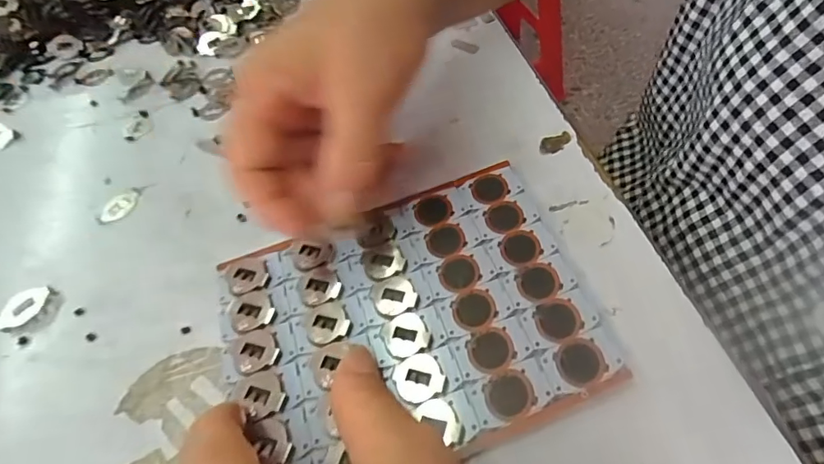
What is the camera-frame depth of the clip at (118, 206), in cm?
25.5
